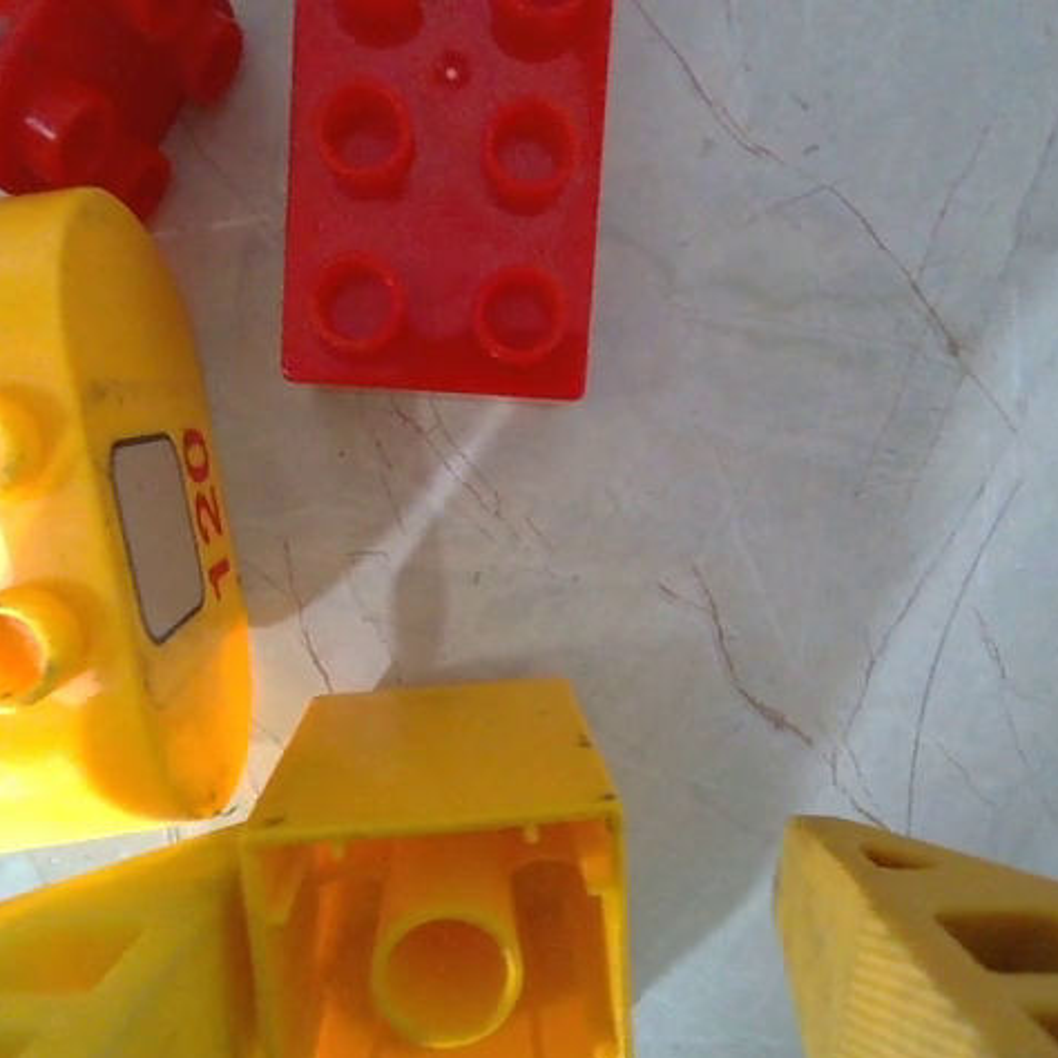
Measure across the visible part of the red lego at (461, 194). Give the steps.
Actual size ≈ 3.0 cm
Endpoints: (288, 187), (596, 201)
Apparent size = √((596 - 288)² + (201 - 187)²) = 308 px
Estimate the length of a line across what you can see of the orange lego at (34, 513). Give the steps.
Actual size ≈ 5.5 cm
Endpoints: (34, 197), (34, 844)
Apparent size = 844 - 197 = 647 px
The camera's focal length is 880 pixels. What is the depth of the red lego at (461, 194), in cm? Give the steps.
Depth = focal length · actual size / apparent size = 880 · 3.0 / 308 = 8.6 cm
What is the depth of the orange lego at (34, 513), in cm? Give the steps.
Depth = focal length · actual size / apparent size = 880 · 5.5 / 647 = 7.5 cm
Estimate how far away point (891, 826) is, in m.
0.12
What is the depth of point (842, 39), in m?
0.11
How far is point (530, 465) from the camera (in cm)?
11.1
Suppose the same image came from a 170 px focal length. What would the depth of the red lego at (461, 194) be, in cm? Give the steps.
Depth = focal length · actual size / apparent size = 170 · 3.0 / 308 = 1.7 cm
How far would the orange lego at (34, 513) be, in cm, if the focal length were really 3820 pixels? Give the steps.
Depth = focal length · actual size / apparent size = 3820 · 5.5 / 647 = 32.5 cm
